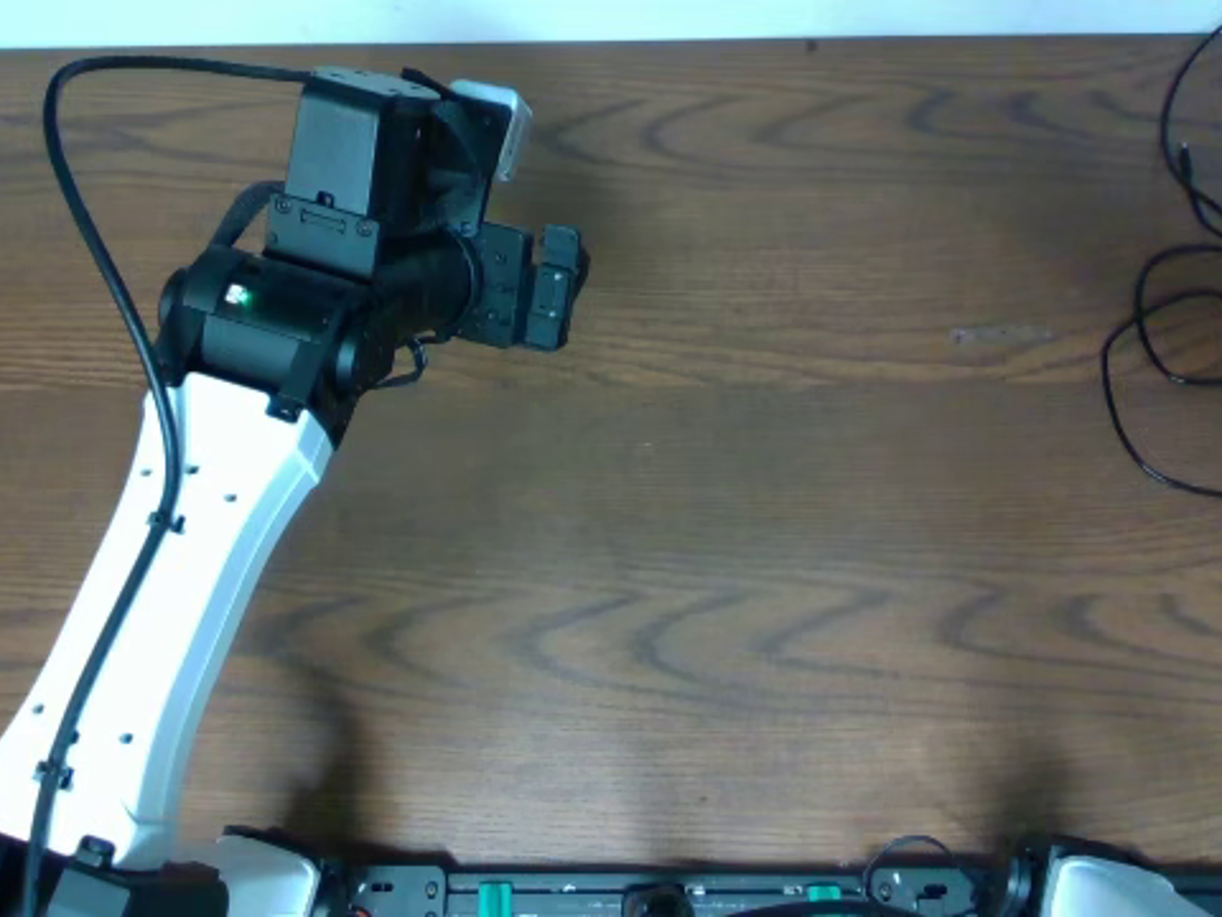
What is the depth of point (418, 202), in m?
0.525
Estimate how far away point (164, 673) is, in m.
0.416
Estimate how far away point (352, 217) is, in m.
0.493
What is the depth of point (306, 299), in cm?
45.8
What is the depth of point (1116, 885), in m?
0.619
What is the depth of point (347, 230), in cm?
49.5
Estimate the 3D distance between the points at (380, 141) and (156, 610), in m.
0.211
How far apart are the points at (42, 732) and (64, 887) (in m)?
0.054
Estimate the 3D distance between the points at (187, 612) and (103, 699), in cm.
4.1
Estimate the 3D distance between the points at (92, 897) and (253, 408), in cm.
17.9
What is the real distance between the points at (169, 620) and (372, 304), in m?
0.154
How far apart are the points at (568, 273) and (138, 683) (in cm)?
30.9
